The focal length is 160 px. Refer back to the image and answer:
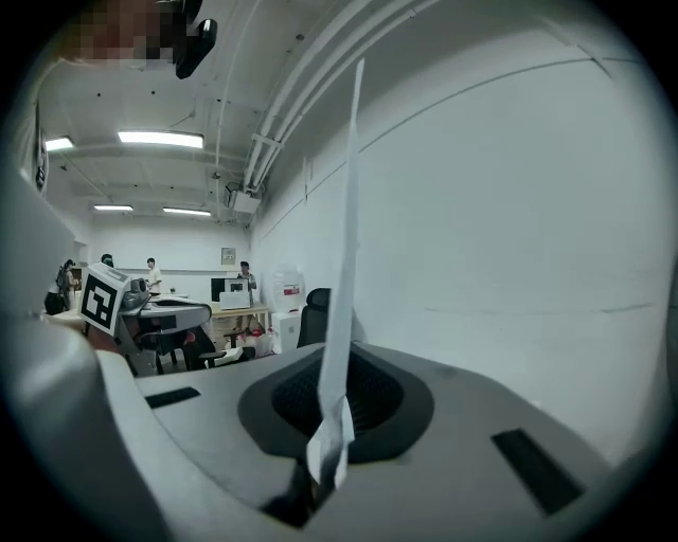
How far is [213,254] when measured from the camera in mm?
4877

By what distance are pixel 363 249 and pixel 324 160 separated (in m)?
1.11

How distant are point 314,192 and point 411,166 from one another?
111.7 centimetres

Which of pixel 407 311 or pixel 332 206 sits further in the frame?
pixel 332 206

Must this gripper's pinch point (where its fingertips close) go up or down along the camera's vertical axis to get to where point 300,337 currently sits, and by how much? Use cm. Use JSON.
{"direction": "down", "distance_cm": 54.0}

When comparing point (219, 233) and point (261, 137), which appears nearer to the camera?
point (261, 137)

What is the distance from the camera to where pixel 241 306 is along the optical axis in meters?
2.40

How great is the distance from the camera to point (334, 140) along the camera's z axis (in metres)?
1.34

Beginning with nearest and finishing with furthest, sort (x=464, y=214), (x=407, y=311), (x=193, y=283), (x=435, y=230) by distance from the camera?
(x=464, y=214), (x=435, y=230), (x=407, y=311), (x=193, y=283)

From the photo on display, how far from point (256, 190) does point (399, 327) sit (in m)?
3.19

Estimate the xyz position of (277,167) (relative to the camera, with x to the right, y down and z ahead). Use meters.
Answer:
(-1.326, -2.079, 2.915)

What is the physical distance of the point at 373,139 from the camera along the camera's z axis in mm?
950

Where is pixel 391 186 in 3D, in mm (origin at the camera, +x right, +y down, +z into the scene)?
(297, -473, 863)

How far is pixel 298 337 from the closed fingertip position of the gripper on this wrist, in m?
1.71

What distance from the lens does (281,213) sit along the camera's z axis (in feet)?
8.17

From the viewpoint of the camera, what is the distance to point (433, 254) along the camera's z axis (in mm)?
680

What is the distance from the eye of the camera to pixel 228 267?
5225mm

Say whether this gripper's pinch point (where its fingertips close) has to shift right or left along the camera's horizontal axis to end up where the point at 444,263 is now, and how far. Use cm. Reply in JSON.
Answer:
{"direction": "right", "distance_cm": 46.4}

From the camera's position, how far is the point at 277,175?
9.413ft

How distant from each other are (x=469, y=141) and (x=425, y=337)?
37.22 inches

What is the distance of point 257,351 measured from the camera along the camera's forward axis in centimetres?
177.6

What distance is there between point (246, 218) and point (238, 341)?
4.74 meters

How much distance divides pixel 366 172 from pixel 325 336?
3.949ft

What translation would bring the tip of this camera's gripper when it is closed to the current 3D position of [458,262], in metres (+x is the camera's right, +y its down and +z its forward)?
(0.503, -0.076, 0.486)

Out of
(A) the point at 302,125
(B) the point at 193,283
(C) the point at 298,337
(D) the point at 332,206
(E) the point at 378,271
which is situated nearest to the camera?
(E) the point at 378,271

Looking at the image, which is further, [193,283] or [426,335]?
[193,283]

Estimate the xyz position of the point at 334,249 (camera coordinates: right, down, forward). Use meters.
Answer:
(-0.053, -0.148, 1.298)
